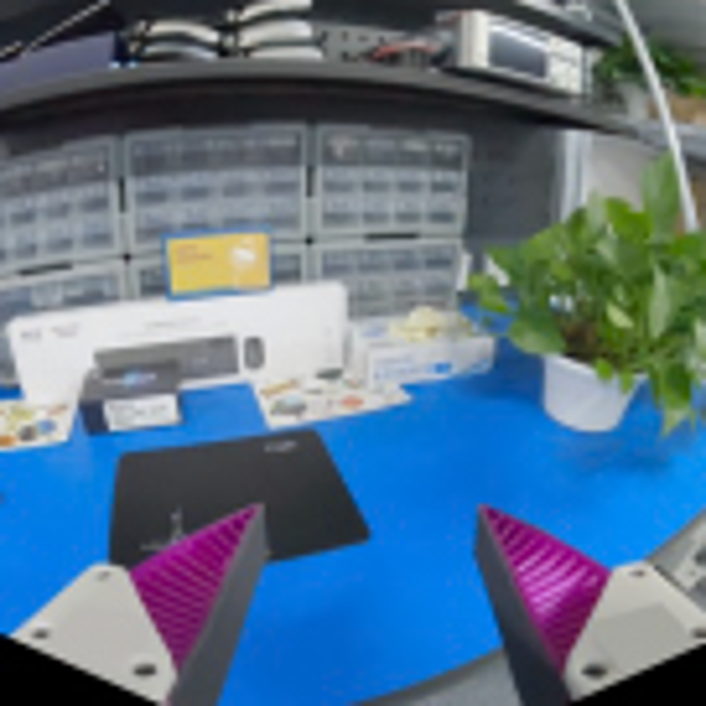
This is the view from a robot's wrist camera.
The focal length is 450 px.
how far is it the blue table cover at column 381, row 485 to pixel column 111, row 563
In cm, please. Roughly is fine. 30 centimetres.
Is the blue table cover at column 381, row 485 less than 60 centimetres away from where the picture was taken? Yes.
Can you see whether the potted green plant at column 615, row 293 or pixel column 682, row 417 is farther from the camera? The potted green plant at column 615, row 293.
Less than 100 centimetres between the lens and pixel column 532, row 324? Yes.
